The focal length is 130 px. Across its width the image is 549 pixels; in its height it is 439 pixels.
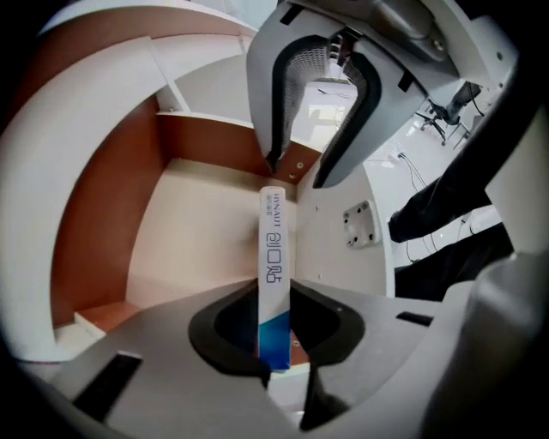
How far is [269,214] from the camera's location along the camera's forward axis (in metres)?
0.114

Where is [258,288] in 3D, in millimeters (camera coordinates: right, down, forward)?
(-12, 52, 88)

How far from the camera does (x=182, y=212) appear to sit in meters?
0.178

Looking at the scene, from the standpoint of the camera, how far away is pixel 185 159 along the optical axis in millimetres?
200

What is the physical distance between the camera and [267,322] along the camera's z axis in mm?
84

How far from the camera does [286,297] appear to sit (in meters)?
0.087

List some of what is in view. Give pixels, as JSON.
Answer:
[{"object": "metal plate", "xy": [359, 225]}]

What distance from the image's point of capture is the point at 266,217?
114 millimetres

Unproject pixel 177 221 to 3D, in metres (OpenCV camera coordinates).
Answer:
(-0.148, 0.005, 0.172)

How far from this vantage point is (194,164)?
0.204m

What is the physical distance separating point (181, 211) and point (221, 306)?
0.177 metres

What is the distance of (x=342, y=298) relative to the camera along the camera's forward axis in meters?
0.064
